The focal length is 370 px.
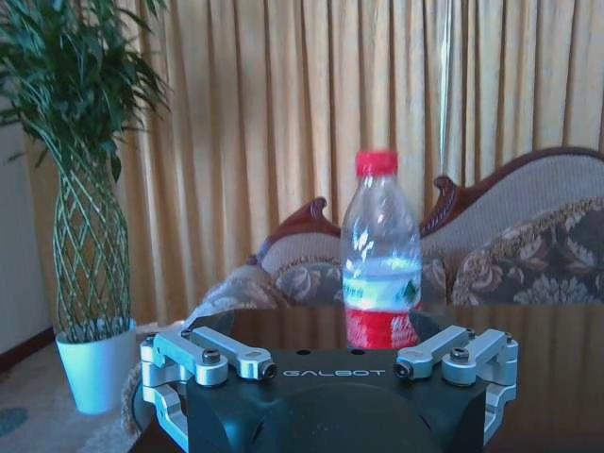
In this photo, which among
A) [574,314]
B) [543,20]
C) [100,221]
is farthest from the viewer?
[543,20]

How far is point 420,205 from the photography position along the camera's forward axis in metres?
2.143

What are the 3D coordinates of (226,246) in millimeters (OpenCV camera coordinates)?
(-486, 97, 2328)

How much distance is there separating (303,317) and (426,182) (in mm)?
1833

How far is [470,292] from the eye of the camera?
1.393 m

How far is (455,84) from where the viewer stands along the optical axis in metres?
2.070

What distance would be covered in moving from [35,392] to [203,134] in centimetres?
160.8

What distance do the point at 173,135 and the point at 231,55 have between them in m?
0.580

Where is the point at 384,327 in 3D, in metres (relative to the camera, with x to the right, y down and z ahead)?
(0.059, 0.070, 0.272)

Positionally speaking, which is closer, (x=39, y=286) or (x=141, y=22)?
(x=141, y=22)

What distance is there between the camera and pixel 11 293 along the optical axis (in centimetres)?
214.8

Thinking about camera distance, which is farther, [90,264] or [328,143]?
[328,143]

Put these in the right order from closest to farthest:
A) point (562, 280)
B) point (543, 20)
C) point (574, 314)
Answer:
point (574, 314)
point (562, 280)
point (543, 20)

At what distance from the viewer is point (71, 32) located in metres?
1.408

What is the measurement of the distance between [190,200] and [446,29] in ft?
5.778

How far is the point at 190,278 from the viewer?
7.625ft

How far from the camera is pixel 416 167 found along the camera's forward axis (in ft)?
6.968

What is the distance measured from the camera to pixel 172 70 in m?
2.158

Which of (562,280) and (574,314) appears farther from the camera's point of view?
(562,280)

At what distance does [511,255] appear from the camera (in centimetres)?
139.2

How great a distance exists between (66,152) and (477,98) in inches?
82.55

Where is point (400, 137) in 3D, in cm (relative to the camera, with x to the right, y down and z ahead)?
(55.7, -54.0, 213.1)

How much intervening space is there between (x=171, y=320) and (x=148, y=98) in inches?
51.99
